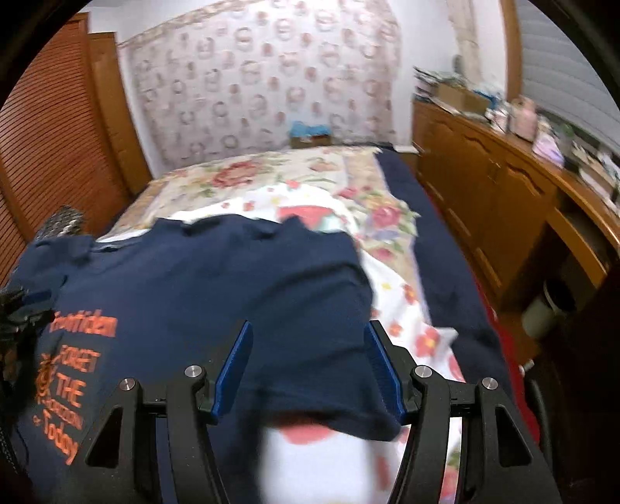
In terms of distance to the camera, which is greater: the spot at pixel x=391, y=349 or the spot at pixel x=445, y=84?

The spot at pixel x=445, y=84 is more distant.

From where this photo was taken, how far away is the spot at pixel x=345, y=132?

172.1 cm.

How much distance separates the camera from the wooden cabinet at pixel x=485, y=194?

The wooden cabinet at pixel x=485, y=194 sits about 98.4 cm away.

